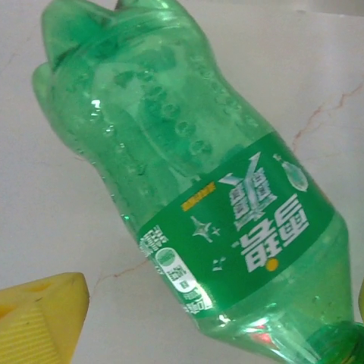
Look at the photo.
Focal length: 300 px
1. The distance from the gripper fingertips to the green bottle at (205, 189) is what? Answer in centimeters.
3.5 cm, roughly.
